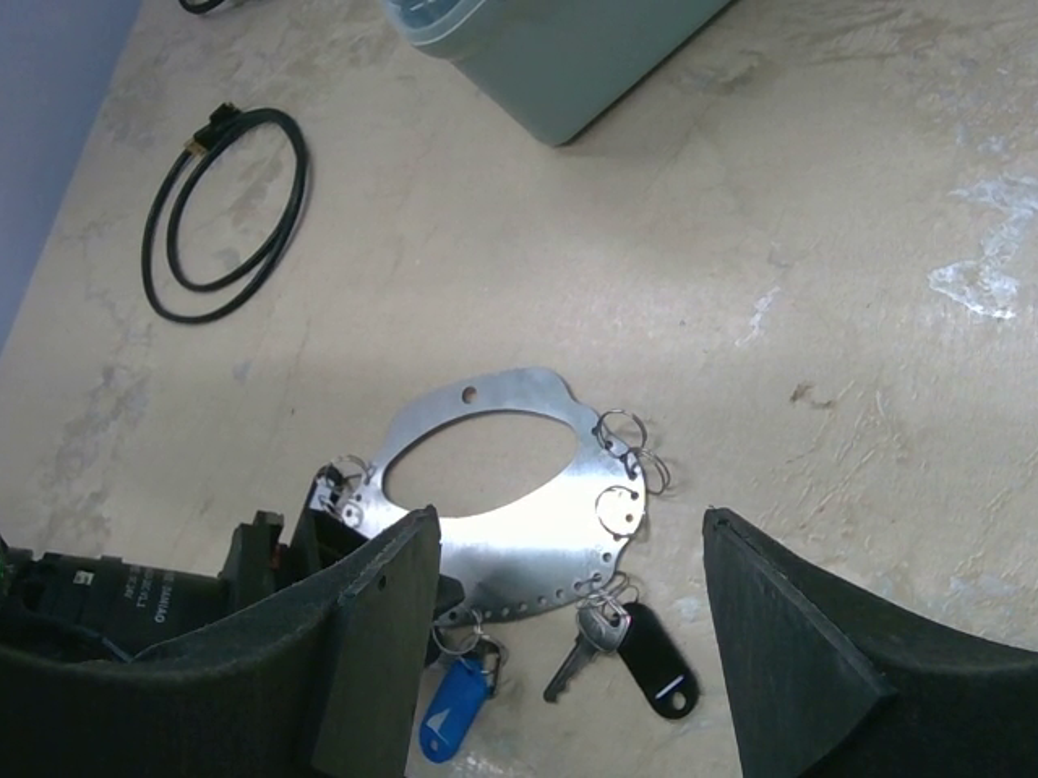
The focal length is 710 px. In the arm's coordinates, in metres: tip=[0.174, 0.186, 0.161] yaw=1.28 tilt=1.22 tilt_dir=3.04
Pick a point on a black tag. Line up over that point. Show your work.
Black tag: pixel (656, 663)
Where the gripper would land: (757, 586)
Gap right in the picture ≈ -0.043 m
Gap up in the picture ≈ -0.028 m
Picture right, in the arm's axes = (cos(yaw), sin(yaw)) = (cos(1.28), sin(1.28)) = (0.287, 0.958)
Picture up, in the arm's axes = (-sin(yaw), cos(yaw)) = (-0.958, 0.287)
Move = gap right × picture right + gap up × picture up = -0.043 × (0.287, 0.958) + (-0.028) × (-0.958, 0.287) = (0.014, -0.049) m
Target = tip + move = (0.174, 0.186) + (0.014, -0.049) = (0.188, 0.137) m
Distance to move = √(0.014² + (-0.049)²) = 0.051 m
Lined up already (within 0.02 m)? 0.051 ≥ 0.02, so no
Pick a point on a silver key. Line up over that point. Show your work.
Silver key: pixel (604, 628)
Where the gripper would land: (757, 586)
Gap right in the picture ≈ -0.066 m
Gap up in the picture ≈ -0.014 m
Picture right, in the arm's axes = (cos(yaw), sin(yaw)) = (cos(1.28), sin(1.28)) = (0.287, 0.958)
Picture up, in the arm's axes = (-sin(yaw), cos(yaw)) = (-0.958, 0.287)
Move = gap right × picture right + gap up × picture up = -0.066 × (0.287, 0.958) + (-0.014) × (-0.958, 0.287) = (-0.006, -0.067) m
Target = tip + move = (0.174, 0.186) + (-0.006, -0.067) = (0.168, 0.119) m
Distance to move = √((-0.006)² + (-0.067)²) = 0.067 m
Lined up already (within 0.02 m)? 0.067 ≥ 0.02, so no
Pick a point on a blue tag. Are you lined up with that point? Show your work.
Blue tag: pixel (464, 689)
Where the gripper would land: (757, 586)
Gap right in the picture ≈ -0.133 m
Gap up in the picture ≈ -0.039 m
Picture right, in the arm's axes = (cos(yaw), sin(yaw)) = (cos(1.28), sin(1.28)) = (0.287, 0.958)
Picture up, in the arm's axes = (-sin(yaw), cos(yaw)) = (-0.958, 0.287)
Move = gap right × picture right + gap up × picture up = -0.133 × (0.287, 0.958) + (-0.039) × (-0.958, 0.287) = (-0.001, -0.139) m
Target = tip + move = (0.174, 0.186) + (-0.001, -0.139) = (0.173, 0.047) m
Distance to move = √((-0.001)² + (-0.139)²) = 0.139 m
Lined up (within 0.02 m)? 0.139 ≥ 0.02, so no
